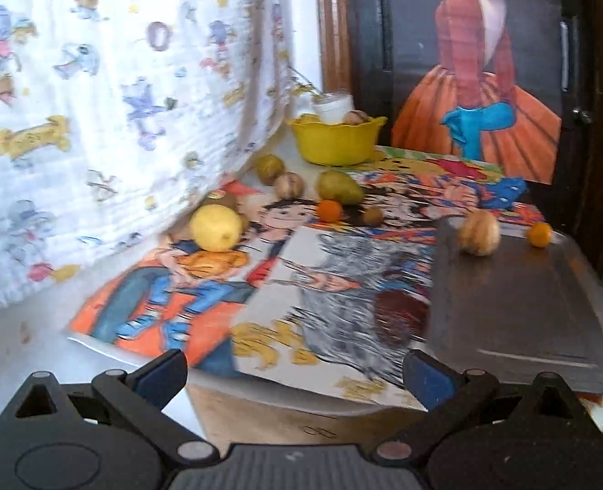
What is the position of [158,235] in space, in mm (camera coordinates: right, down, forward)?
(-173, -14, 387)

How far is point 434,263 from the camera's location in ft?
1.097

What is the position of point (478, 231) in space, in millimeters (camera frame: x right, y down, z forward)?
(197, -18, 342)

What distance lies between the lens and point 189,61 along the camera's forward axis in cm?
32.9

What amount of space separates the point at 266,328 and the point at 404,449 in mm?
197

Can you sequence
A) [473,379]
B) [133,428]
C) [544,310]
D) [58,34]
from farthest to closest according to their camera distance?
[544,310] → [58,34] → [473,379] → [133,428]

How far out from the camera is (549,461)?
0.041m

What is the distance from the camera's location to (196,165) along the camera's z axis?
15.01 inches

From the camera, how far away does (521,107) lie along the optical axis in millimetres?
859

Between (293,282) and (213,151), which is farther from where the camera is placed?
(213,151)

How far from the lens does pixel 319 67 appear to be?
0.775 m

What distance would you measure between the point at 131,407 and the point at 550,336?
1.011 ft

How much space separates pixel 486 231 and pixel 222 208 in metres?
0.299

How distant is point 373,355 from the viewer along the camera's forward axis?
0.716ft

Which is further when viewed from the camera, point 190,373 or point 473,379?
point 190,373

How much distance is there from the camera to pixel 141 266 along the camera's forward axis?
0.342m

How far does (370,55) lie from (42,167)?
98.2cm

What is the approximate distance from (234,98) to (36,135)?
0.984ft

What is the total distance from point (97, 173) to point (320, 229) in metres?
0.265

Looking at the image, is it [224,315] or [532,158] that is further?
[532,158]

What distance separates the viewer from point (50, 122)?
19.2cm

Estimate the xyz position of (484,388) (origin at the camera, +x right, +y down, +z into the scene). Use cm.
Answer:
(5.0, 3.8, 7.5)

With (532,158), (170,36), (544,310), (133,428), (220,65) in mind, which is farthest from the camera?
(532,158)
